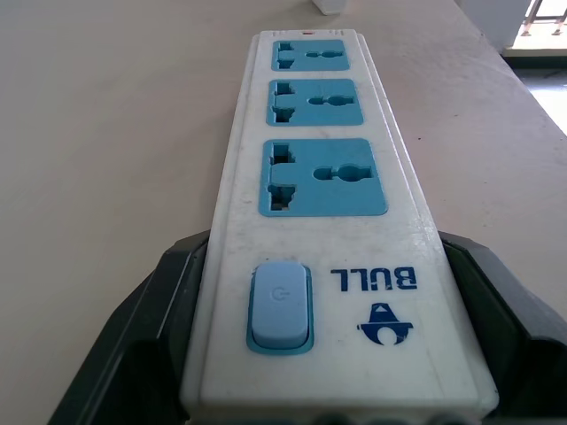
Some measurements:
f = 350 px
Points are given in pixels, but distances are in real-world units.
> Give an estimate of the distance between the spot at [393, 133] and the spot at [167, 318].
Roughly 8.9 centimetres in a straight line.
> Is the blue switch at [280, 307] in excess of 3 centimetres from the lens? Reply YES or NO.
YES
> Next: depth of the spot at [230, 146] minus depth of the spot at [236, 230].
Around 2.7 centimetres, I think.
> From this vantage point, how far off is the spot at [333, 254]?
Roughly 8.1 centimetres.
> Q: distance between the spot at [296, 398] and the blue switch at [280, 307]?
Looks like 1.7 centimetres.
> Measure the spot at [295, 146] to the spot at [230, 146], straight line.
~2.1 centimetres
> Distance of the spot at [236, 230] relative to the spot at [333, 254]?
approx 2.5 centimetres
